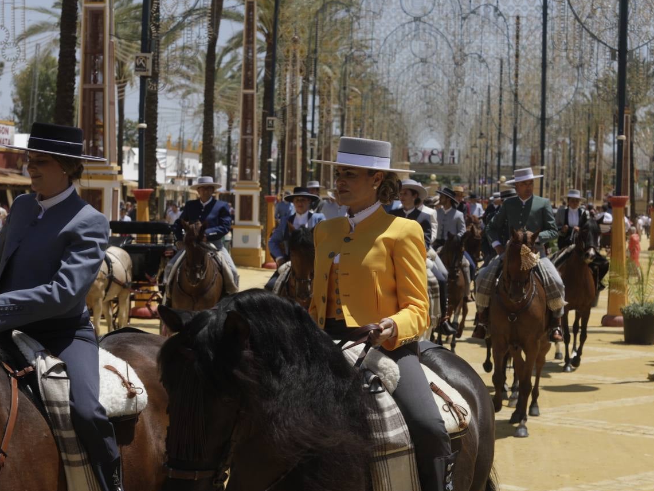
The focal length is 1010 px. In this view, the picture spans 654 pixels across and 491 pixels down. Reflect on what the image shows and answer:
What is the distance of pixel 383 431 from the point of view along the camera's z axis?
4163 mm

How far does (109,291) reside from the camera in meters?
15.6

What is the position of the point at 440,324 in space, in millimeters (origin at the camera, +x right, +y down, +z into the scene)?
(1520, 1063, 13566)

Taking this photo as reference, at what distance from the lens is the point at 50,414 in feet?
15.5

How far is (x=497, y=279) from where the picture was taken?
1116 cm

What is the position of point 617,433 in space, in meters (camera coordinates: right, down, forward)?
(3.00, 1.95, 10.47)

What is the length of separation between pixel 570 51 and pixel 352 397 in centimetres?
2349

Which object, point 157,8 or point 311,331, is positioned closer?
point 311,331

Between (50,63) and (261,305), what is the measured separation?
52945 millimetres

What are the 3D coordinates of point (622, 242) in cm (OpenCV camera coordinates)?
(579, -6, 1977)

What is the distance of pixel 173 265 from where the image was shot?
13.1m

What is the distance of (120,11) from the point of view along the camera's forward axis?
118ft

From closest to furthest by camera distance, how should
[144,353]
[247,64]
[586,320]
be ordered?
[144,353]
[586,320]
[247,64]

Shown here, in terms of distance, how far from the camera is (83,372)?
4785 millimetres

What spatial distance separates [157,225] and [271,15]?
24263 millimetres

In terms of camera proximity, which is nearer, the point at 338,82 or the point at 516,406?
the point at 516,406

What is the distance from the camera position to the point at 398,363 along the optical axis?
4411 mm

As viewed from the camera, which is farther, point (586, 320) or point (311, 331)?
point (586, 320)

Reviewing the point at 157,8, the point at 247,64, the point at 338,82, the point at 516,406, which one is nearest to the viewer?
the point at 516,406

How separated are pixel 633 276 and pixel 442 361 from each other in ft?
49.8

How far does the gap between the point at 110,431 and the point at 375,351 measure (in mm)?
1387

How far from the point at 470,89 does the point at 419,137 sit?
29417mm

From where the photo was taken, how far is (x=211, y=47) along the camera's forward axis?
32297 mm
